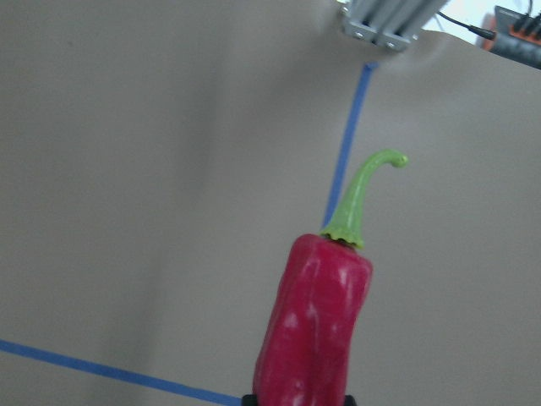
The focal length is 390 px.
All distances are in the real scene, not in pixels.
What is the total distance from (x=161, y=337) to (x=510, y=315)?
356mm

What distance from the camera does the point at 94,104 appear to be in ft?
1.211

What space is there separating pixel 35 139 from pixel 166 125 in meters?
0.121

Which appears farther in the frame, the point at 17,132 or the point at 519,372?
the point at 519,372

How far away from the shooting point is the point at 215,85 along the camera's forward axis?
1.246ft

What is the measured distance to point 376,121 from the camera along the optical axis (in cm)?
39.4

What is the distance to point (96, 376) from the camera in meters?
0.368

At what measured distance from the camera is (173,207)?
37.5 centimetres

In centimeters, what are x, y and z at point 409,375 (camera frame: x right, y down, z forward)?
(14.1, 17.4, 39.8)

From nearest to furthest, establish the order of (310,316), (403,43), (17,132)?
(310,316), (17,132), (403,43)

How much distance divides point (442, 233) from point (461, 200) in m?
0.039

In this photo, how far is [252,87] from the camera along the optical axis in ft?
1.257

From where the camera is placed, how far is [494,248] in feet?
1.331

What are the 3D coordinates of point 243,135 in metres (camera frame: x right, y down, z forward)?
(-0.026, -0.067, 0.382)

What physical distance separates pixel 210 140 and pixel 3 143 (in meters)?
0.190

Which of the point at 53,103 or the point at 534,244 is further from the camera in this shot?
the point at 534,244

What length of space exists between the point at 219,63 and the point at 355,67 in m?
0.135

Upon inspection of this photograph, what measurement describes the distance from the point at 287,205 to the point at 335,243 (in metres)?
0.246

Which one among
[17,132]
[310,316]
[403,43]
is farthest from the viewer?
[403,43]

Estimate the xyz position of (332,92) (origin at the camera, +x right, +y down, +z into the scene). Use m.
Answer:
(0.062, -0.112, 0.392)

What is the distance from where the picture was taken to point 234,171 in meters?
0.380

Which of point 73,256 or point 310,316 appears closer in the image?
point 310,316

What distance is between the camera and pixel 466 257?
1.321ft
